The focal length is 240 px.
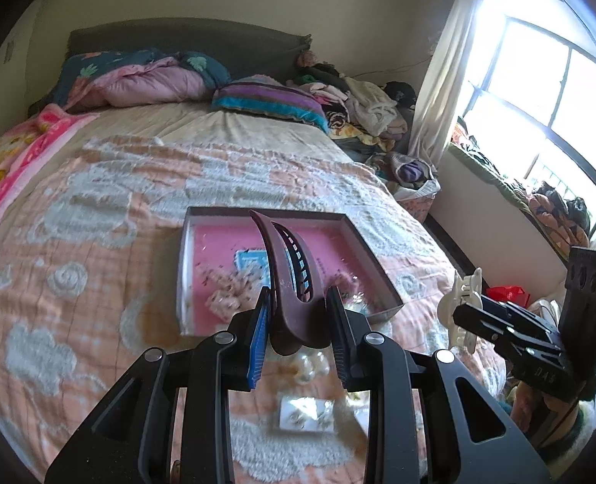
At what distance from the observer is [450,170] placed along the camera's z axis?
1501 mm

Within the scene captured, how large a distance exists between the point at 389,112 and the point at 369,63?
2.485 feet

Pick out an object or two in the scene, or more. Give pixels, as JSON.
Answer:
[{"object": "pink floor", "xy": [260, 242]}]

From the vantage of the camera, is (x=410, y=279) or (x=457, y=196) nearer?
(x=410, y=279)

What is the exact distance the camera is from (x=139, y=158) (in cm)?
46.0

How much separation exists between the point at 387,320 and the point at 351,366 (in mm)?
303

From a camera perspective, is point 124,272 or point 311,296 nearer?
point 311,296

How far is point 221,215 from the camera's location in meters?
0.385

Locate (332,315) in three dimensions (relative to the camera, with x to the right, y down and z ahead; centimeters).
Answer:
(1.5, 3.1, 9.7)

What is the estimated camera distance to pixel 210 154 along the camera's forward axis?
0.573 meters

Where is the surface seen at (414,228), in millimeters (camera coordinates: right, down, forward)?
(324, -37, 600)

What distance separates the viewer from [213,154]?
1.907 ft

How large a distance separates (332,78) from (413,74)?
0.802 m

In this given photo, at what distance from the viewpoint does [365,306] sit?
346 mm

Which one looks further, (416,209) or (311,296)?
(416,209)

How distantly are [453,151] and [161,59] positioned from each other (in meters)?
2.050

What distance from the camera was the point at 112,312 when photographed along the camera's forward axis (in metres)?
0.217

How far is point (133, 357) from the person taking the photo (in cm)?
19.2
